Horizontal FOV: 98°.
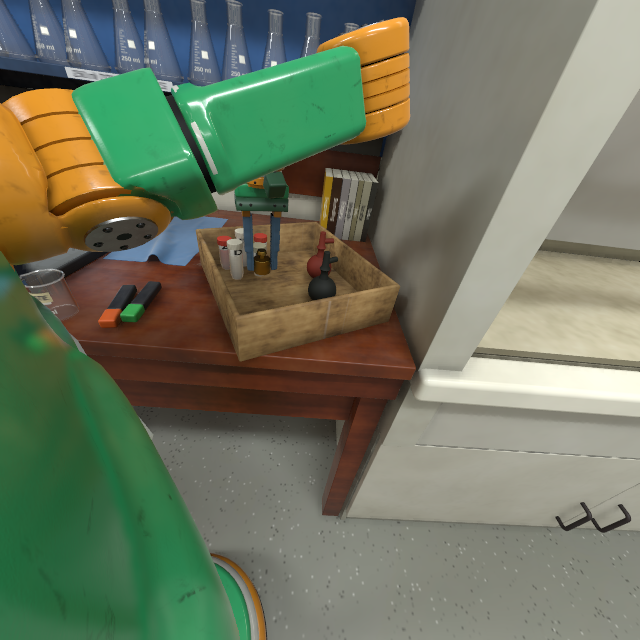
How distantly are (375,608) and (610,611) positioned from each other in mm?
774

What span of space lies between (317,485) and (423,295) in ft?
3.100

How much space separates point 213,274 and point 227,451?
93.6 centimetres

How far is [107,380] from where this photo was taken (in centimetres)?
13.2

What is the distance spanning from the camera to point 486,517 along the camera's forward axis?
919 mm

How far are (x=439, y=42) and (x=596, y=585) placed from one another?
1.644 m

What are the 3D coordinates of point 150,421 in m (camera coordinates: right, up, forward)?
(-0.747, -0.447, 1.218)

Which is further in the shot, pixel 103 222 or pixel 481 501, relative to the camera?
pixel 481 501

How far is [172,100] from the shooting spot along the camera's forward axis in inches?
6.51

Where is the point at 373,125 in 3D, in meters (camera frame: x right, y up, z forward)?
(0.043, 0.157, 0.223)

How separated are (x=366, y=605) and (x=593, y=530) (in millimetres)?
951

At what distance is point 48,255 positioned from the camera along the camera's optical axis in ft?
0.533

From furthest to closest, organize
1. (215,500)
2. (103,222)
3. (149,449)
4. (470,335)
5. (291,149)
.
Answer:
(215,500), (470,335), (291,149), (103,222), (149,449)

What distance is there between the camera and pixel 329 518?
1007 millimetres

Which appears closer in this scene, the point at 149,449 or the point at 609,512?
the point at 149,449

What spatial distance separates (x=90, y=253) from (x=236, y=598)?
2.898 ft

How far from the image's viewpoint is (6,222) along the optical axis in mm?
134

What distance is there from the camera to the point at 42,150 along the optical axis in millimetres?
144

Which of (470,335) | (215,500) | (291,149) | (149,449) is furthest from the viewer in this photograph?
(215,500)

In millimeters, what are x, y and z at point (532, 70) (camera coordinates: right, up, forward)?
(210, 247, 274)

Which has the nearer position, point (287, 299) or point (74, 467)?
point (74, 467)

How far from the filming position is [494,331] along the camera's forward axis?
572 millimetres

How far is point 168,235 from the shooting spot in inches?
29.07
